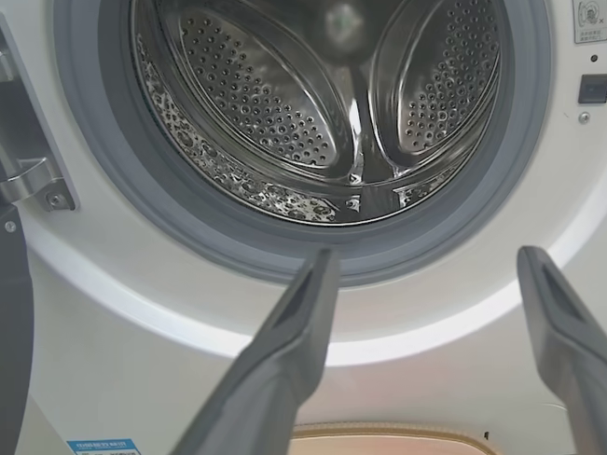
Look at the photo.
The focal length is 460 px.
Going by depth from the camera, is the spot at <364, 143> the nearer one relative to the spot at <439, 378>? Reply YES or NO.
=> NO.
the depth at the spot at <544, 350>?
=> 7.5 centimetres.
Is the spot at <221, 452> nearer the camera than the spot at <388, 277>, or is it the reverse?
=> The spot at <221, 452>.
How far off is the spot at <33, 265> from whoever took this picture?
=> 37.4 centimetres.
What is the Euclidean distance between the spot at <221, 452> and the spot at <388, 277>?
=> 31.2 centimetres.
